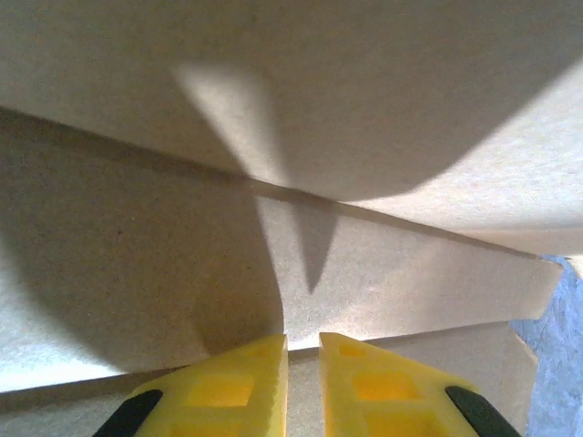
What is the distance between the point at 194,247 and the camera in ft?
0.26

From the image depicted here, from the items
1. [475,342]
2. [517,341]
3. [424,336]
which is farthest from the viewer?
[517,341]

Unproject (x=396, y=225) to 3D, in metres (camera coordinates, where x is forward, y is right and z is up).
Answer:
(0.122, 0.034, -0.002)

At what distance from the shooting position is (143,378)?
82mm

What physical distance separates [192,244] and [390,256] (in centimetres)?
7.0

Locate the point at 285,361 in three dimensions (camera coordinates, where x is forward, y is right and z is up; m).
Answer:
(0.080, -0.002, -0.032)

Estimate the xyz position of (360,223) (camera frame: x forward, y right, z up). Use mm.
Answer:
(110, 20, -1)

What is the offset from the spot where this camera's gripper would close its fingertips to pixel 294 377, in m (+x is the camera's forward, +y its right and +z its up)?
(0.014, -0.002, -0.012)

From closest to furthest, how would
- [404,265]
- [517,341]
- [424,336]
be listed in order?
[404,265]
[424,336]
[517,341]

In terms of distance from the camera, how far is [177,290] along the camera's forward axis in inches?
3.14

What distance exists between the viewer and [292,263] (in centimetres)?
9.7

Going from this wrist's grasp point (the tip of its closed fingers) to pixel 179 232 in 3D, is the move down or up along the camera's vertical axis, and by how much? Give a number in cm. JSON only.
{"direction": "up", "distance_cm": 3.2}

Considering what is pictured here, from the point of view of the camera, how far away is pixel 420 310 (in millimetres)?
145

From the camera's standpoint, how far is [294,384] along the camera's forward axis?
0.11 meters

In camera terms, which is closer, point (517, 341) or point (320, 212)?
point (320, 212)

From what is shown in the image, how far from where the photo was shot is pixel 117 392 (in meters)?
0.08

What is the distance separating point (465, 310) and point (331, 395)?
0.14 meters

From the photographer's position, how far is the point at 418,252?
133 mm

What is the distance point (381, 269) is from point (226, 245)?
59 millimetres

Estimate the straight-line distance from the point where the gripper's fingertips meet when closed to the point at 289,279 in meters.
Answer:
0.02

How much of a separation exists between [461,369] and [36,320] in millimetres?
187

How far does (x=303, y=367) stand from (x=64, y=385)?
0.06 meters

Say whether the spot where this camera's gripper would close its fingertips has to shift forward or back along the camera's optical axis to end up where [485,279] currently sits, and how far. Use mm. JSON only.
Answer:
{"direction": "forward", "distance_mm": 85}

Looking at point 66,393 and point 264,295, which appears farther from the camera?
point 264,295

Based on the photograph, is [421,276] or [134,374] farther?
[421,276]

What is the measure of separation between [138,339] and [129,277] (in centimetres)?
1.5

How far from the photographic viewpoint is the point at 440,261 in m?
0.14
